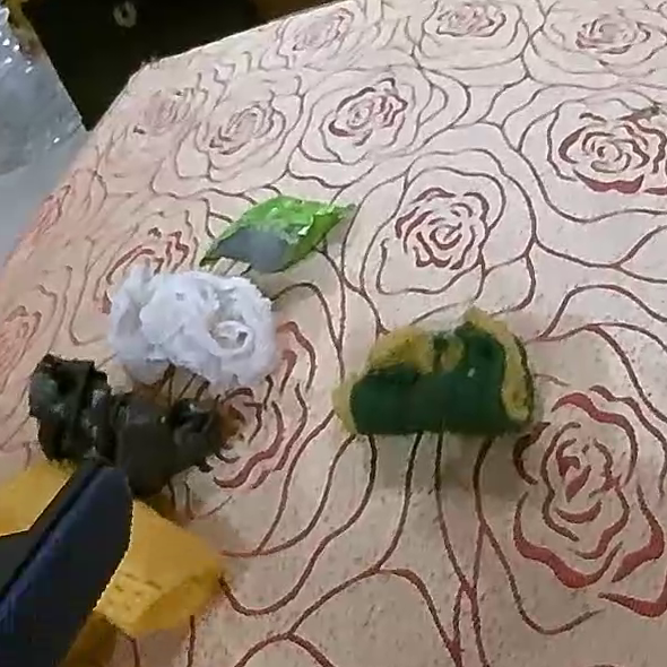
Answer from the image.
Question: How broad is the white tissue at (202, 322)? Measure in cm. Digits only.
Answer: 4

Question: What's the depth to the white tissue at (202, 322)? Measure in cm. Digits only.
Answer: 26

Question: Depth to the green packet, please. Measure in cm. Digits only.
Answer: 32

